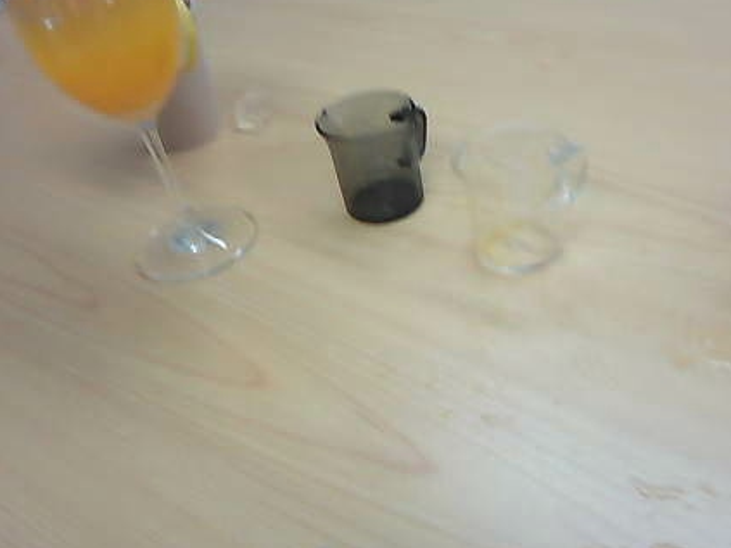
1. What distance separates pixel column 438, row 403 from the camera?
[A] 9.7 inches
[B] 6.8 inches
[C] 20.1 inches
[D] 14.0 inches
[D]
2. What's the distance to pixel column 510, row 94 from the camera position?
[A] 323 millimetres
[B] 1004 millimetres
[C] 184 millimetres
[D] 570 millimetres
[D]
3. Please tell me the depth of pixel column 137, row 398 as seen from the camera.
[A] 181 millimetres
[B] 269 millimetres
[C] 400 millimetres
[C]
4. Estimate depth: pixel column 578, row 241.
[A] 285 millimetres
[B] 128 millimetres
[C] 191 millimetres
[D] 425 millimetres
[D]
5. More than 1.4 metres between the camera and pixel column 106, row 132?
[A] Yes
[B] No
[B]
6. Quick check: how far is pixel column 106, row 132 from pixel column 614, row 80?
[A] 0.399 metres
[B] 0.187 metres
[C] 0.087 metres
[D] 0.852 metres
[A]
